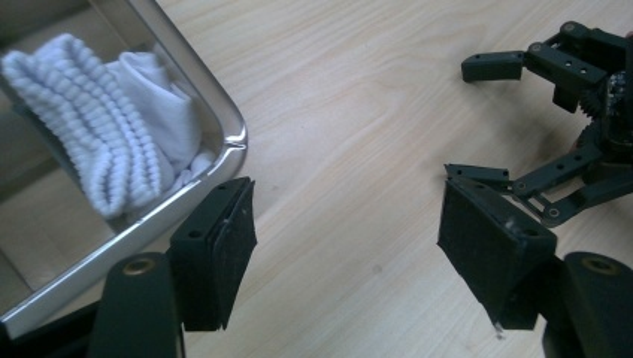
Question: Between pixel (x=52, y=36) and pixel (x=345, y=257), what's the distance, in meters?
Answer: ~0.221 meters

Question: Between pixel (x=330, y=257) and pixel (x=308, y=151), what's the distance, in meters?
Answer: ~0.070 meters

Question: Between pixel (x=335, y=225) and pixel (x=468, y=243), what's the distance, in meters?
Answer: ~0.129 meters

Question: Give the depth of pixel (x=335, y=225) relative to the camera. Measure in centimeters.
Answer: I'd say 21.1 centimeters.

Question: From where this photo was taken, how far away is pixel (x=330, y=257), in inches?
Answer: The depth is 8.2 inches.

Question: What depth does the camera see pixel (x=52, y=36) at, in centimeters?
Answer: 19.0 centimeters from the camera.

